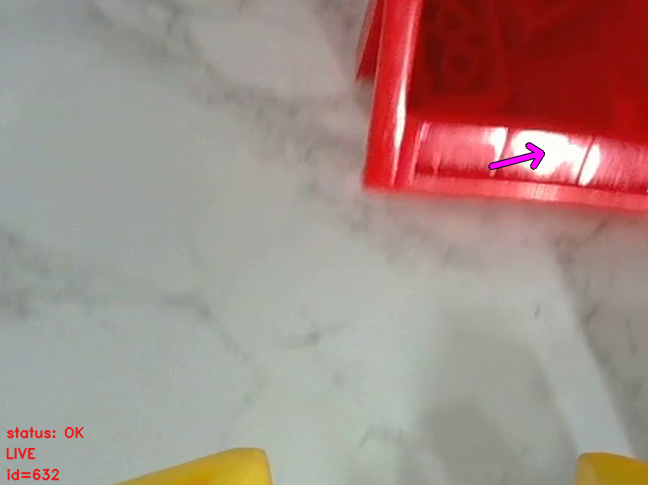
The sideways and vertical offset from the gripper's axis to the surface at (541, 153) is 4 cm right and 1 cm up.
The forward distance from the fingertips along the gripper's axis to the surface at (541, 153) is 14 cm.
